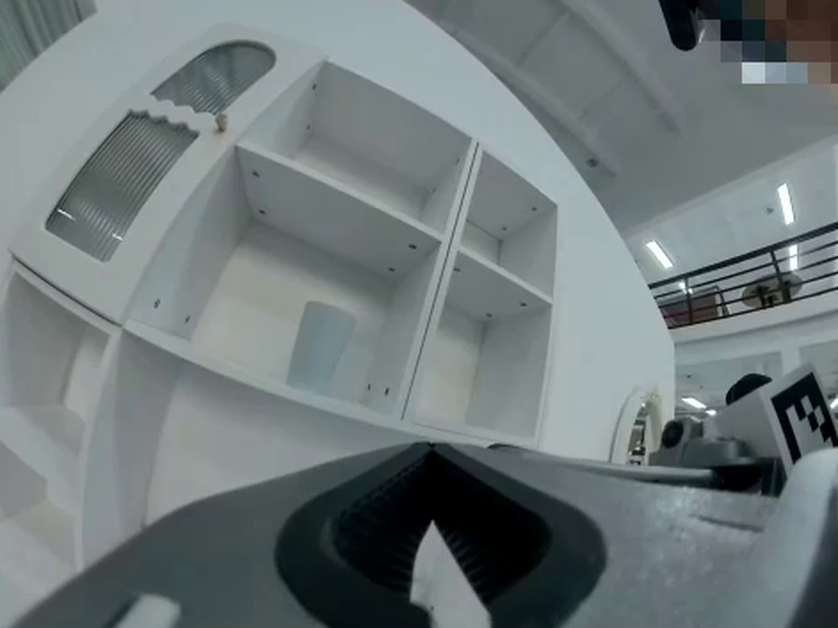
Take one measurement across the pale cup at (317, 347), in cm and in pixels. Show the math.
Physical span ≈ 7.1 cm
Opposite edges: (296, 341), (344, 355)
Apparent span = √((344 − 296)² + (355 − 341)²) = 50 px
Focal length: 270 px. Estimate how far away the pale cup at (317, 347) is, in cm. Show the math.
Distance from the camera = focal length × physical span / apparent span = 270 × 7.1 / 50 = 38.3 cm
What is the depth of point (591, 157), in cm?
357.0
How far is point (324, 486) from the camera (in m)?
0.068
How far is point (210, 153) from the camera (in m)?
0.302
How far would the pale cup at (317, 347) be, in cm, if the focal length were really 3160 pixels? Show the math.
Distance from the camera = focal length × physical span / apparent span = 3160 × 7.1 / 50 = 448.7 cm
